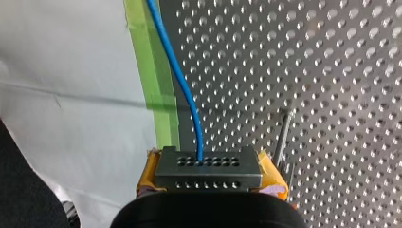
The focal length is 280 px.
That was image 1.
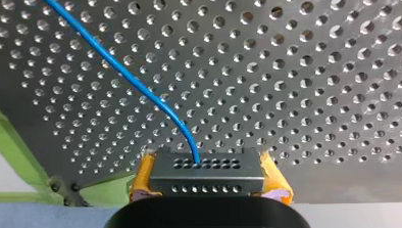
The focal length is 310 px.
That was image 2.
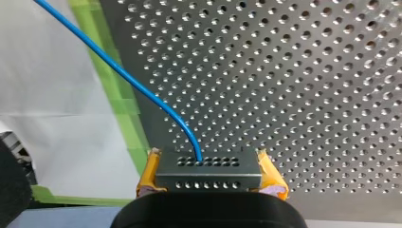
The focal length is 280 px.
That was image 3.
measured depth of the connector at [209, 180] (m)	0.111
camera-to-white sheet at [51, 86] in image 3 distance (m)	0.438
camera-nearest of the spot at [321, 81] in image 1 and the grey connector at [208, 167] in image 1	grey connector at [208, 167] in image 1
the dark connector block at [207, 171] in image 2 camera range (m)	0.114
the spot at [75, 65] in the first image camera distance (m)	0.443
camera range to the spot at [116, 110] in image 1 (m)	0.457
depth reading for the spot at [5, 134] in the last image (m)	0.569
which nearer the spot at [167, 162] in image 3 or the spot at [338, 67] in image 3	spot at [167, 162] in image 3
